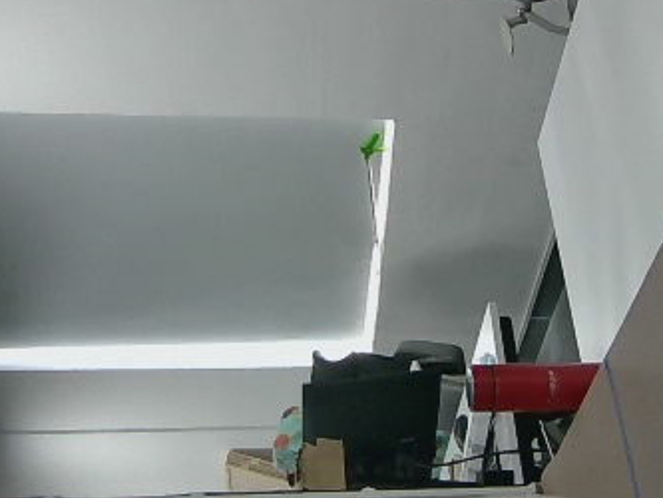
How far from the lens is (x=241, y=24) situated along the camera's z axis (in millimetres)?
3020

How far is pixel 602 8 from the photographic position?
1348 mm

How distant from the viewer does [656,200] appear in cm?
115.0

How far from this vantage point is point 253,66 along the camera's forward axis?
10.397 ft

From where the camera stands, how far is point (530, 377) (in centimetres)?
126.2

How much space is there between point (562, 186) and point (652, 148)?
0.41 m

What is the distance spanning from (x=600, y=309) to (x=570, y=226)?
198mm

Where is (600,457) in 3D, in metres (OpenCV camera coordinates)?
(0.318, 0.246, 1.088)

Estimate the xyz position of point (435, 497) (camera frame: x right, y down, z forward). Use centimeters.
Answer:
(15.0, 35.3, 134.7)

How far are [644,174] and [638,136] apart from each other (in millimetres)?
55

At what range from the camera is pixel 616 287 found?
1309 millimetres

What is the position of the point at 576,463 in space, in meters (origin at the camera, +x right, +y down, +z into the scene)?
(0.313, 0.274, 1.181)

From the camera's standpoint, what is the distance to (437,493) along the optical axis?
1.36 metres

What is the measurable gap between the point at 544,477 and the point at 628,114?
0.54 meters

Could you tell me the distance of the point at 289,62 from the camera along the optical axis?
10.348 feet

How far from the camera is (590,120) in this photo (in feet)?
4.63
